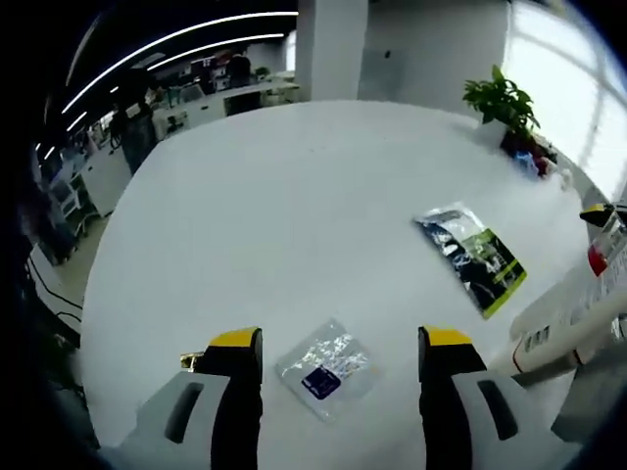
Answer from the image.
(1) Does the gold sachet near x=190, y=363 lie farther from the camera than the point at x=364, y=73?
Solution: nope
(2) Does the point at x=169, y=242 lie farther from the camera than the point at x=445, y=191?
Solution: nope
(3) Does the point at x=380, y=278 lie farther from the camera than the point at x=234, y=79?
Solution: nope
